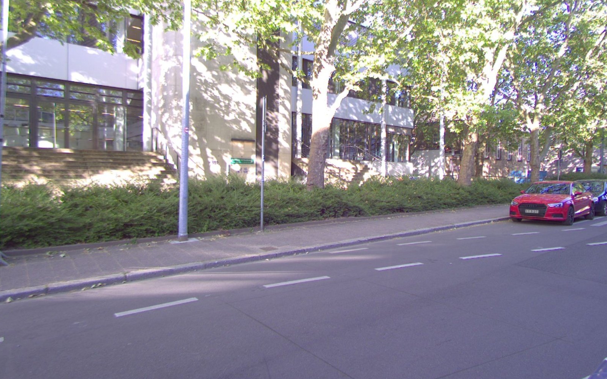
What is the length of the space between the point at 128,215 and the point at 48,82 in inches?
707

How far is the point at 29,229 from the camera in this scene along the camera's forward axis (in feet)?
22.2

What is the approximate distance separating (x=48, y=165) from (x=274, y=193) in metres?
8.22

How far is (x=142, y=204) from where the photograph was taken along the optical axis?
27.8 feet

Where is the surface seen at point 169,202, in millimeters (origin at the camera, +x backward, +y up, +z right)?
(-8681, -290, -3031)

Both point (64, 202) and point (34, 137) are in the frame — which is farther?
point (34, 137)

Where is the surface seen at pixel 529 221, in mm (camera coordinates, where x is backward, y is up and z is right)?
(-12383, -1037, 7510)

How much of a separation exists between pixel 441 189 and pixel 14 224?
14020 millimetres

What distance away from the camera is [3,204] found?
6918 mm

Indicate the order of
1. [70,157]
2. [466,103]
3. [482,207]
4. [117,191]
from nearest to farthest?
1. [117,191]
2. [70,157]
3. [482,207]
4. [466,103]

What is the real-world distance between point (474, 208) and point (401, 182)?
3.22 metres

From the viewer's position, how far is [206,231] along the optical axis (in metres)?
8.63

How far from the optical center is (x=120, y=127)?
20125 mm

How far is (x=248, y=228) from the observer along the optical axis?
927 centimetres

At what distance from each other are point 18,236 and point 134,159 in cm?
902

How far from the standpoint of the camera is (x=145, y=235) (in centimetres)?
795

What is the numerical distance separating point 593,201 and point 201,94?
16023 millimetres

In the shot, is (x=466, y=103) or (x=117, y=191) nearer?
(x=117, y=191)

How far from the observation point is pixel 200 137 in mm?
16807

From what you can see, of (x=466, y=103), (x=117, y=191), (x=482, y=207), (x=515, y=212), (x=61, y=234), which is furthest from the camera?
(x=466, y=103)

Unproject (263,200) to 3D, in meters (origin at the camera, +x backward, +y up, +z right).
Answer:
(-9.43, -0.26, -0.98)

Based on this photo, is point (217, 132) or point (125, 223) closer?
point (125, 223)

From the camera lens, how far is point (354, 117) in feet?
96.7
